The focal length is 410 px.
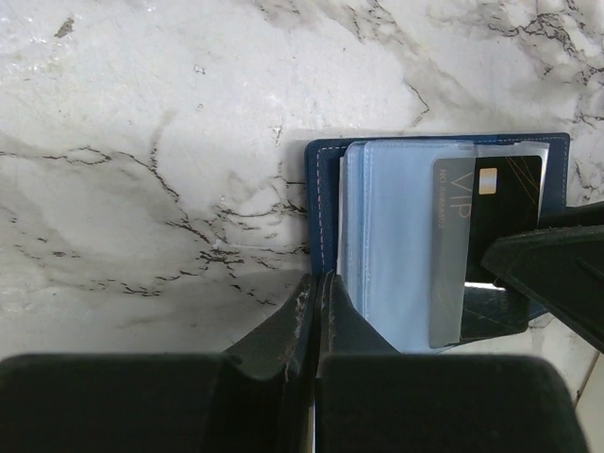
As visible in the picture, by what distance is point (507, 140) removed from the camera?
0.583 ft

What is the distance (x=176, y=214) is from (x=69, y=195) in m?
0.029

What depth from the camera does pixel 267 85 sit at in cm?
13.9

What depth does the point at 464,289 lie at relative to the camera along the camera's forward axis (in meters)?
0.173

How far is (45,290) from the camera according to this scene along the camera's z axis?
0.404 feet

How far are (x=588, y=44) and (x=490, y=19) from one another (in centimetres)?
7.9

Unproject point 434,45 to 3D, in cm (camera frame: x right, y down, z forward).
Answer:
(5.5, -7.5, 16.5)

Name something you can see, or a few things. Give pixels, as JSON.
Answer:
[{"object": "clear sleeves", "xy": [393, 236]}]

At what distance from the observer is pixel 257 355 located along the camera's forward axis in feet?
0.251

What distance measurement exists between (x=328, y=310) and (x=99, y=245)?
0.236 feet

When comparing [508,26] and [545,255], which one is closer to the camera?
[545,255]

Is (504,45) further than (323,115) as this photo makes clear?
Yes

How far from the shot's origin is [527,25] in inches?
7.31

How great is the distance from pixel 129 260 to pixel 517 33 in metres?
0.192

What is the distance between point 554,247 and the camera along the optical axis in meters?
0.149

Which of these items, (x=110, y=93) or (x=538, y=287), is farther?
(x=538, y=287)

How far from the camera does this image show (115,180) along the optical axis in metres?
0.126

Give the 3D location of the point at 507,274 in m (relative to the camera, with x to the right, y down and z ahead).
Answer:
(0.086, 0.020, 0.163)
